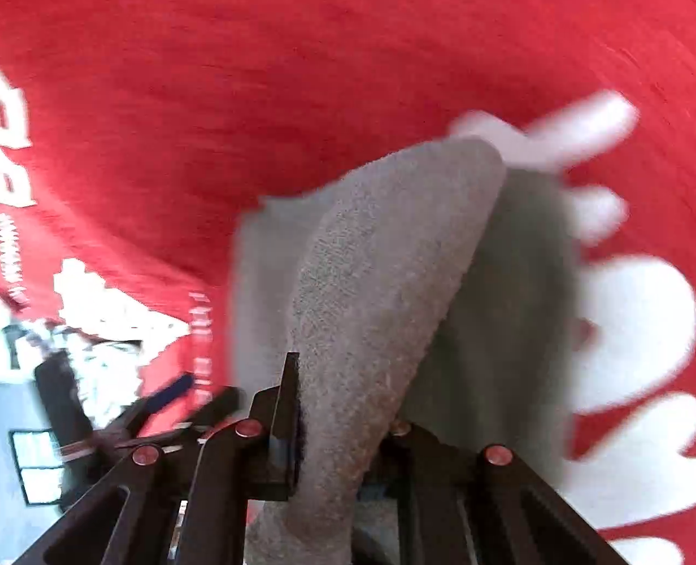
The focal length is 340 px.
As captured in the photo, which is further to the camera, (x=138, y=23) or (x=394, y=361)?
(x=138, y=23)

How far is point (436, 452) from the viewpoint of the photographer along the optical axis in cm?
7.2

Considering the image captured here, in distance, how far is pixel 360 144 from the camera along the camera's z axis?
246mm

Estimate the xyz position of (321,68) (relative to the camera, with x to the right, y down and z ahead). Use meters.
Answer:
(-0.015, -0.139, 0.186)

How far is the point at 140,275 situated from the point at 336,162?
1.141ft

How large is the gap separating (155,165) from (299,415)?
0.267 m

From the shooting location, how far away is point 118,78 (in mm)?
168

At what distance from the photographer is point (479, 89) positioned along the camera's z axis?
0.187 metres

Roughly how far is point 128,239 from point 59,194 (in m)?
0.110

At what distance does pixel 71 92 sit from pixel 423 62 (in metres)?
0.270

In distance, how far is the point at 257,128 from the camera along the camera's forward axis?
0.745 ft

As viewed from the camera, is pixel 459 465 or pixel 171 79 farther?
pixel 171 79

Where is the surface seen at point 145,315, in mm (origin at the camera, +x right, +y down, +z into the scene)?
(-465, 80, 673)

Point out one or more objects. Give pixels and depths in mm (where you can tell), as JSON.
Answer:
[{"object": "grey garment", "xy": [382, 266]}, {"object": "red cloth", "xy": [273, 71], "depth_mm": 183}]

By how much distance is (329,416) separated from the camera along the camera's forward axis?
0.081 meters

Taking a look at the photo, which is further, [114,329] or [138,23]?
[114,329]

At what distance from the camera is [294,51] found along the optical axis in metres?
0.172

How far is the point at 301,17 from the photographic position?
150 millimetres
